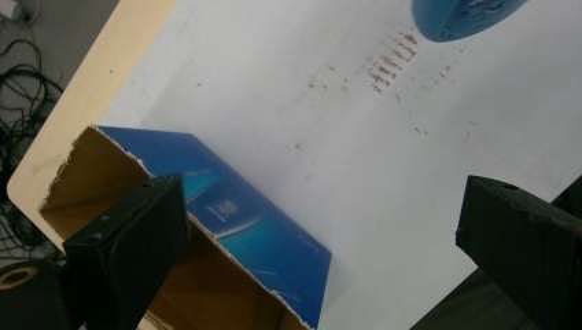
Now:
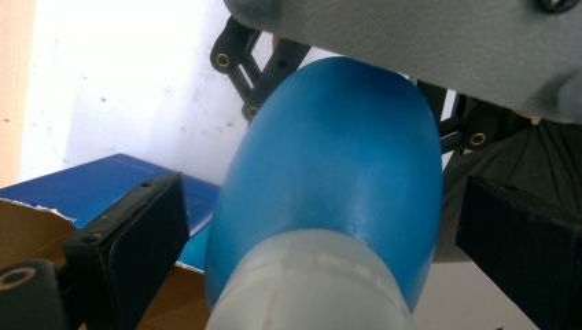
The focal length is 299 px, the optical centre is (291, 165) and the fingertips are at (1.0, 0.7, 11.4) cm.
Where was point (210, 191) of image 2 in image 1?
[259, 198]
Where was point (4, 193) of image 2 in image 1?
[108, 131]
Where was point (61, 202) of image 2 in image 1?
[145, 156]
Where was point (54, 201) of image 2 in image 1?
[141, 153]
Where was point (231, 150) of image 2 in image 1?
[288, 169]
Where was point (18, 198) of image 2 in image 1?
[116, 139]
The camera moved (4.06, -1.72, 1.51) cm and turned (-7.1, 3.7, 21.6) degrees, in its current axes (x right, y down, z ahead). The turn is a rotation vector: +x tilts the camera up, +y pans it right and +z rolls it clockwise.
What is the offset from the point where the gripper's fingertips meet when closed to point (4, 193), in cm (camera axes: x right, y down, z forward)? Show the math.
Same point in image 1: (108, 131)
Lens distortion: small
Without the rotation = (108, 131) rotated by (7.1, -3.7, -21.6) degrees = (72, 169)
Shift in x = 72 - 4 = 68 px
Pixels from centre = 72 - 291 = -219 px
Depth = (focal length · move right - pixels from centre · move ahead) / shift = (299 · 4.06 - (-219) · 1.51) / 68 = (1213.94 - (-330.69)) / 68 = 1544.63 / 68 = 22.7 cm
Right of the camera ≈ -22.0 cm
Down from the camera ≈ 2.1 cm
From the fingertips = (right, down, depth) - fingertips = (-22.0, 2.1, 22.7) - (1.0, 0.7, 11.4) = (-23.0, 1.4, 11.3) cm
Between the fingers? no
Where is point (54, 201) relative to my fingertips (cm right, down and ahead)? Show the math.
Same point in image 1: (141, 153)
Lens distortion: small
Without the rotation = (141, 153) rotated by (7.1, -3.7, -21.6) degrees = (116, 178)
Shift in x = 116 - 54 = 62 px
Pixels from centre = 116 - 291 = -175 px
Depth = (focal length · move right - pixels from centre · move ahead) / shift = (299 · 4.06 - (-175) · 1.51) / 62 = (1213.94 - (-264.25)) / 62 = 1478.19 / 62 = 23.8 cm
Right of the camera ≈ -19.1 cm
Down from the camera ≈ 2.9 cm
From the fingertips = (right, down, depth) - fingertips = (-19.1, 2.9, 23.8) - (1.0, 0.7, 11.4) = (-20.1, 2.2, 12.4) cm
Between the fingers? no
